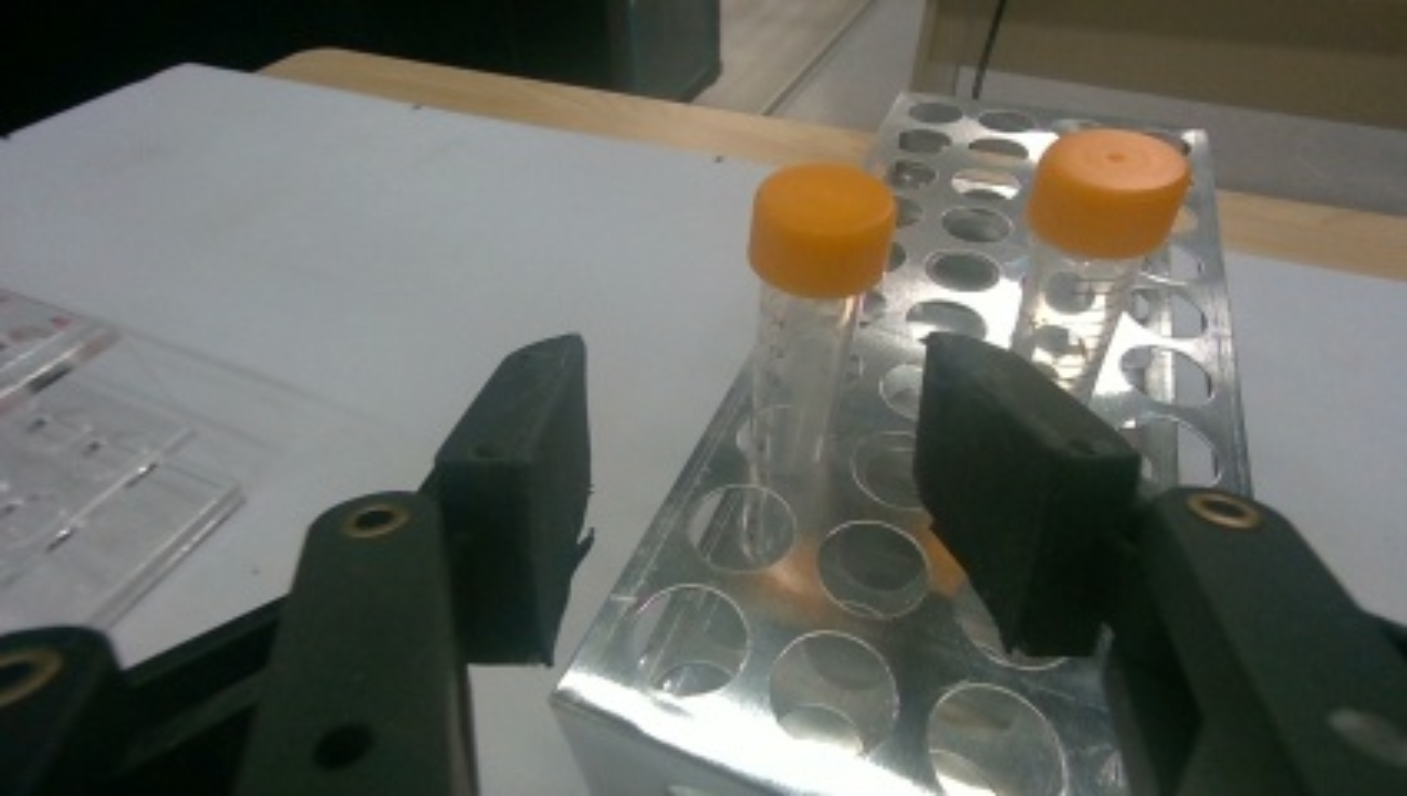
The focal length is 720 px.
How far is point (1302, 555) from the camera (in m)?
0.063
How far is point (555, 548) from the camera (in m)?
0.088
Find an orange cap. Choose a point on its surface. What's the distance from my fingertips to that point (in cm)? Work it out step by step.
Where the fingertips would meet: pixel (759, 440), depth ~ 11.2 cm
Orange cap: pixel (824, 207), depth ~ 10.4 cm
Ahead = object depth - fingertip depth = 10.4 - 11.2 = -0.8 cm
Right of the fingertips ~ 0.9 cm
Down from the fingertips ~ -3.4 cm
Total distance = sqrt(ahead**2 + right**2 + down**2) = sqrt((-0.8)**2 + 0.9**2 + (-3.4)**2) = 3.6 cm
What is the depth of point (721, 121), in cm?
46.0
